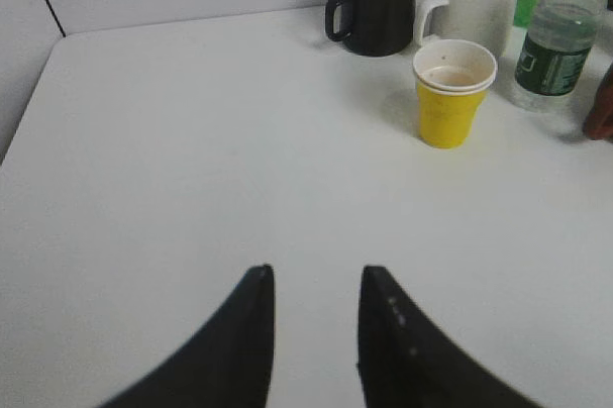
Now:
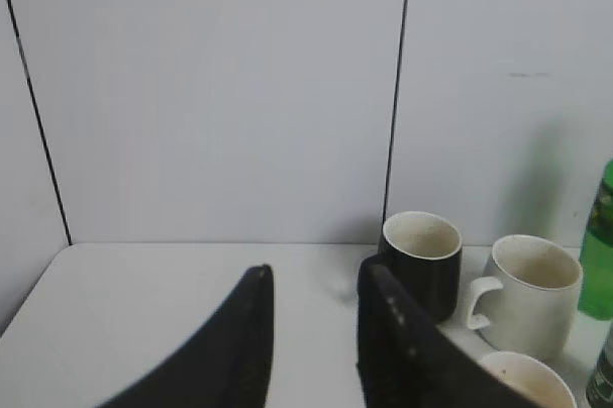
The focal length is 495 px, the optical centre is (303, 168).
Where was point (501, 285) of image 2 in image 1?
[448, 1]
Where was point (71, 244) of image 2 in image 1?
[64, 36]
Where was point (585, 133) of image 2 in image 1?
out of view
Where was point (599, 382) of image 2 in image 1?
[523, 58]
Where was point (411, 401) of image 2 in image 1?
on the gripper
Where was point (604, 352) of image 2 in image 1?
[528, 32]
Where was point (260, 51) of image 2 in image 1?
out of view
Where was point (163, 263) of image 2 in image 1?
[153, 40]
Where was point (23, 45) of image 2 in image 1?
out of view
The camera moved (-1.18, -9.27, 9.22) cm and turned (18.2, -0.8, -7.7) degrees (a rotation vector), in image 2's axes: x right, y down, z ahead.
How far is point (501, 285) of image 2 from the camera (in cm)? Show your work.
Match in image 1: (448, 1)
Lens distortion: small
Corrected for the turn = (448, 1) rotated by (-18.2, 0.8, 7.7) degrees = (458, 184)
Shift in y = 184 − 285 = -101 px
Pixels from centre = 184 − 168 = 16 px
Depth = (focal length × move down − pixels from centre × move ahead) ÷ shift = (495 × (-9.27) − 16 × 9.22) ÷ (-101) = (-4588.65 − 147.52) ÷ (-101) = -4736.17 ÷ (-101) = 46.9 cm
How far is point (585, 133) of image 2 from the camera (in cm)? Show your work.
Match in image 1: out of view, so can't triangulate
Depth ≈ 58.5 cm
